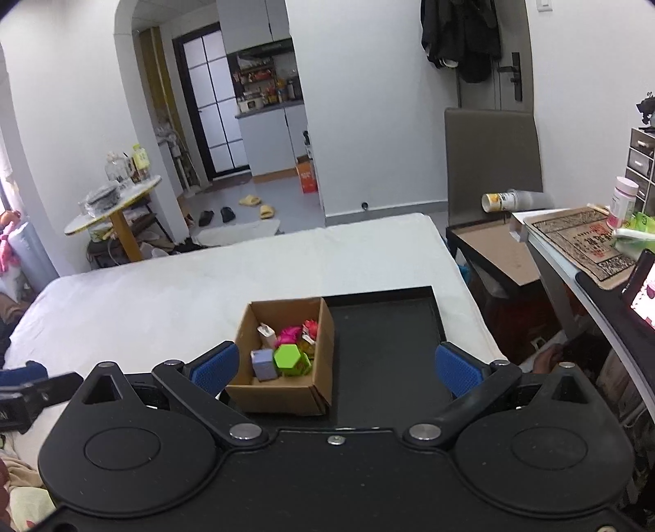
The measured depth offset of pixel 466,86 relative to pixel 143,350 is 64.9 centimetres.
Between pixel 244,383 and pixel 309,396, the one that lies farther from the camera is pixel 244,383.
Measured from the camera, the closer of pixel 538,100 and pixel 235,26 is pixel 538,100.
